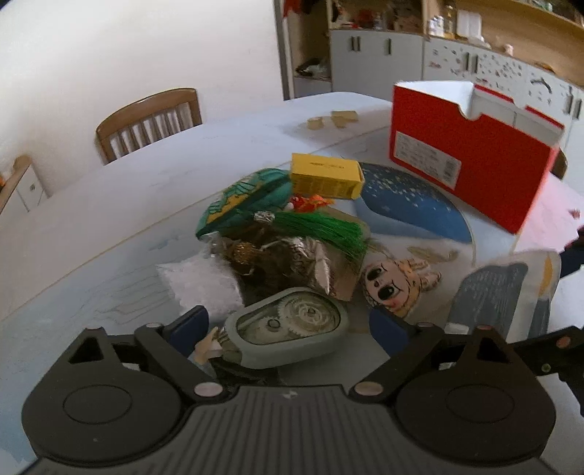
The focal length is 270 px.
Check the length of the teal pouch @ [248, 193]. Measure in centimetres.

8.1cm

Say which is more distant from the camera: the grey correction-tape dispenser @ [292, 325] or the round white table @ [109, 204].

The round white table

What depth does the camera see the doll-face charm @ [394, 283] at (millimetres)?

171mm

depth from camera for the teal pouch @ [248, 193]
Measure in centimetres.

18.8cm

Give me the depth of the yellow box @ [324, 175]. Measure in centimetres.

26.7cm

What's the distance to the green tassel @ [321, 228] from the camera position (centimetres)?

19.9cm

